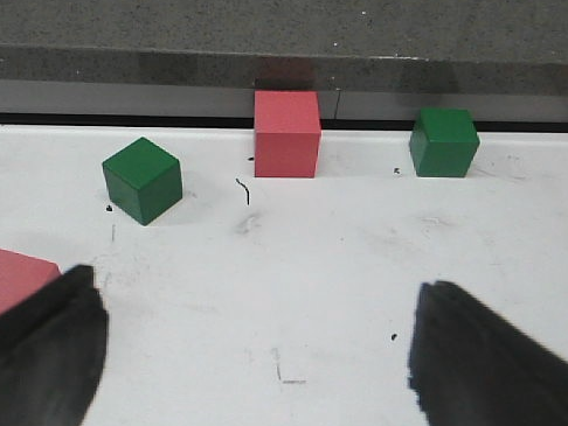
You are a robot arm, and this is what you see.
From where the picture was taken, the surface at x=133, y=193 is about nineteen inches away.
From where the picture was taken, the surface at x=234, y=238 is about twenty inches away.
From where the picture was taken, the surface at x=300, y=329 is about eighteen inches away.
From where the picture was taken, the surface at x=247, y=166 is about twenty-two inches away.
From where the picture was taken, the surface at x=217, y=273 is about nineteen inches away.
